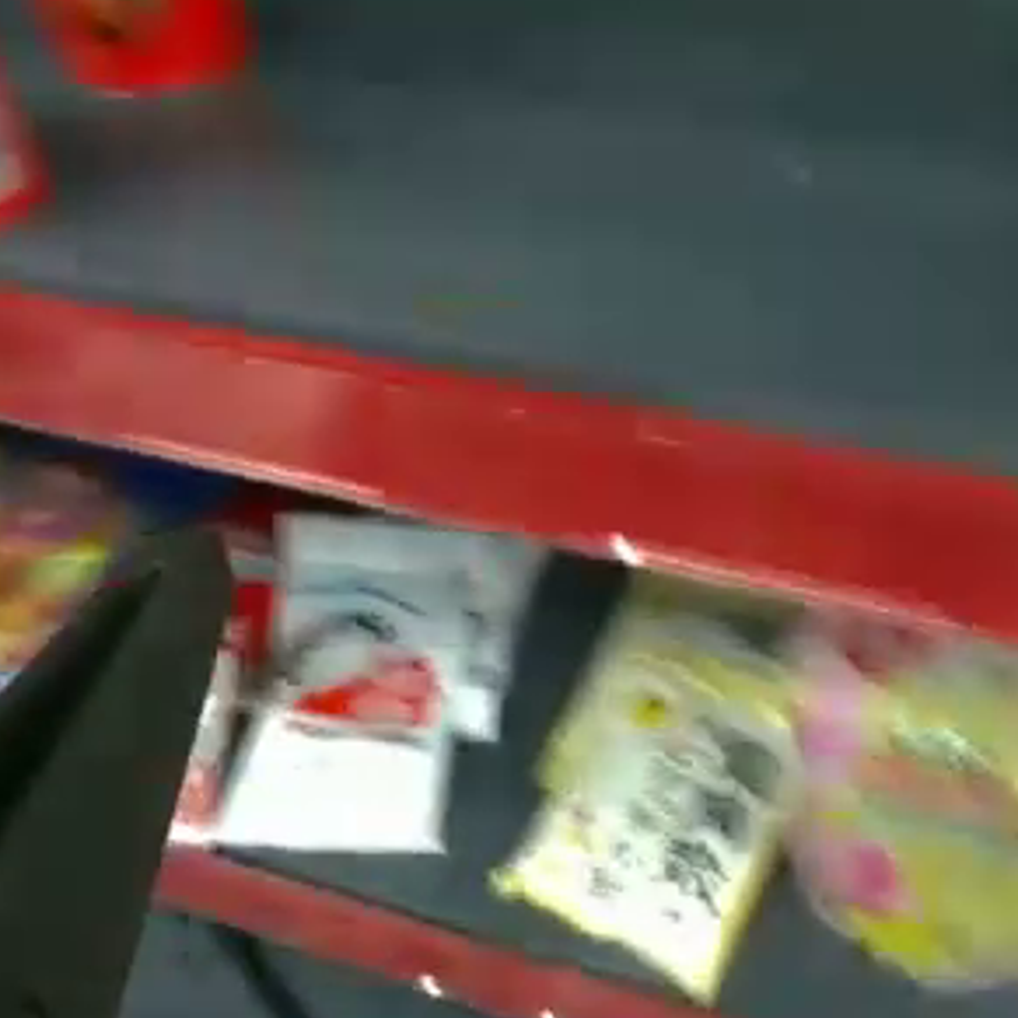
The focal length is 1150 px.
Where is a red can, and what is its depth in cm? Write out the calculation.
Position in the image: (148, 26)
Edge pixels: (50, 33), (246, 33)
Apparent span = 246 - 50 = 196 px
Actual span ≈ 6.5 cm
Depth = focal length × actual span / apparent span = 1150 × 6.5 / 196 = 38.1 cm
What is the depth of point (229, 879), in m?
0.675
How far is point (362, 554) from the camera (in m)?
0.725
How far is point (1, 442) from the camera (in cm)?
84.4
